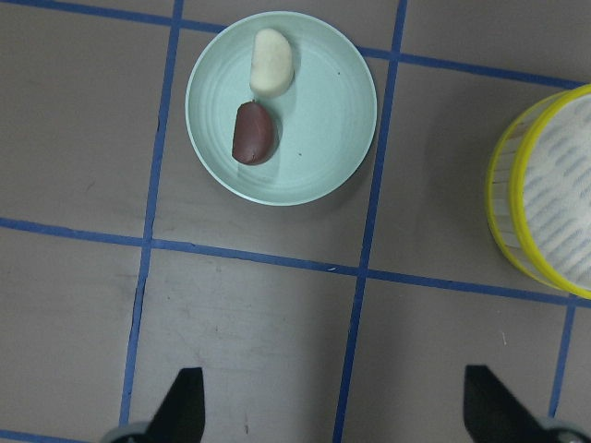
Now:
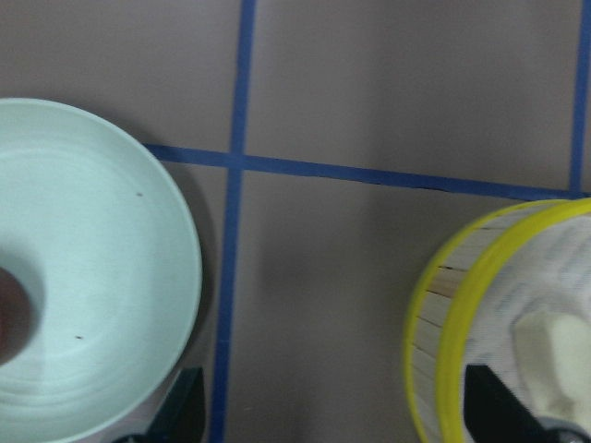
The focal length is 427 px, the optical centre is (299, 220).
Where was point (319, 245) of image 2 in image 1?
[440, 110]
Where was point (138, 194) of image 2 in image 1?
[338, 73]
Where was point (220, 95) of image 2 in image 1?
[386, 15]
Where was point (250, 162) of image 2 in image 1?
[402, 57]
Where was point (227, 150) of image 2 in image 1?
[390, 49]
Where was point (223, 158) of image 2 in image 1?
[387, 54]
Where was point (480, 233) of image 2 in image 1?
[544, 105]
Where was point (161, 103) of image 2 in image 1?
[351, 19]
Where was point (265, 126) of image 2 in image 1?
[412, 35]
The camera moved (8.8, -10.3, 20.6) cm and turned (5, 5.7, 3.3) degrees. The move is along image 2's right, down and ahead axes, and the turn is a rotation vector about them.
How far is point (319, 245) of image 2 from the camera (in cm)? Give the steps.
In image 1: (440, 110)
Lens distortion: small
Without the rotation = (440, 110) rotated by (-5, -5.7, -3.3) degrees = (387, 145)
Parallax in y = 145 − 245 = -100 px
Pixels from centre = 145 − 220 = -75 px
Depth = (focal length × move down − pixels from centre × move ahead) / parallax = (427 × (-10.3) − (-75) × 20.6) / (-100) = (-4398.1 − (-1545)) / (-100) = -2853.1 / (-100) = 28.5 cm
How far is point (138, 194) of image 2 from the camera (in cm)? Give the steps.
In image 1: (338, 73)
Lens distortion: small
Without the rotation = (338, 73) rotated by (-5, -5.7, -3.3) degrees = (288, 113)
Parallax in x = 288 − 138 = 150 px
Pixels from centre = 288 − 299 = -11 px
Depth = (focal length × move right − pixels from centre × move ahead) / parallax = (427 × 8.8 − (-11) × 20.6) / 150 = (3757.6 − (-226.6)) / 150 = 3984.2 / 150 = 26.6 cm
